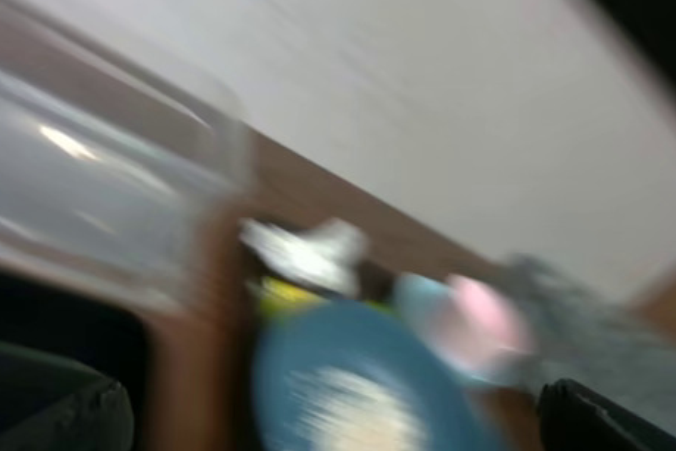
Input: What translation of the gripper, in its own frame, lands the fingertips on the blue brush at pixel (360, 412)?
A. left 0.8 in, then down 7.9 in, then forward 7.4 in
B. right 0.8 in, then up 7.9 in, then forward 7.4 in
C. right 0.8 in, then down 7.9 in, then forward 7.4 in
D. left 0.8 in, then up 7.9 in, then forward 7.4 in
Output: C
